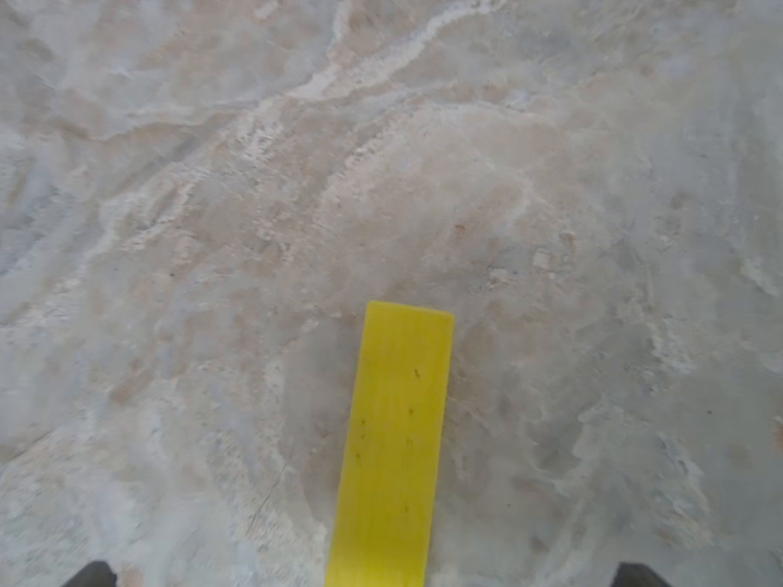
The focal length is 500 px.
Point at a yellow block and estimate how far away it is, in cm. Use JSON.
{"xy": [390, 466], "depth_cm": 15.4}
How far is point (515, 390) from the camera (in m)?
0.17
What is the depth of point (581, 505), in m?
0.16
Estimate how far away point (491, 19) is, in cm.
20.5
